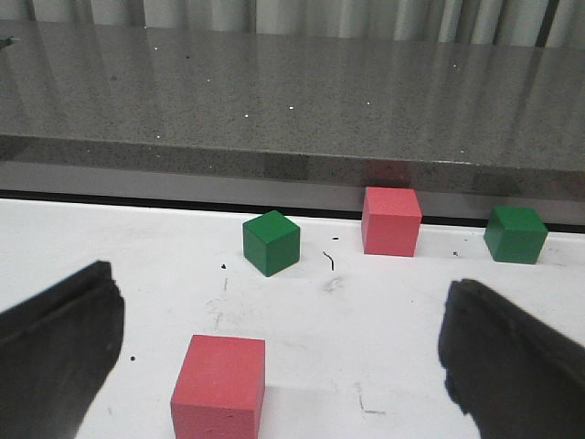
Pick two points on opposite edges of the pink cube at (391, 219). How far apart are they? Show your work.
Physical size ≈ 8.0 cm
Edge pixels: (389, 254), (393, 188)
Apparent size = √((393 − 389)² + (254 − 188)²) = 66 px
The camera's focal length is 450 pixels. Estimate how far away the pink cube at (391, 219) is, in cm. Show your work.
Distance from the camera = focal length × physical size / apparent size = 450 × 8.0 / 66 = 54.5 cm
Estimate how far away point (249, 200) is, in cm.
60.1
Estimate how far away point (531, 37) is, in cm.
104.7
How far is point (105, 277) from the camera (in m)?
0.088
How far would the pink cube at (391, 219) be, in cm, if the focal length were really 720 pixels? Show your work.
Distance from the camera = focal length × physical size / apparent size = 720 × 8.0 / 66 = 87.3 cm
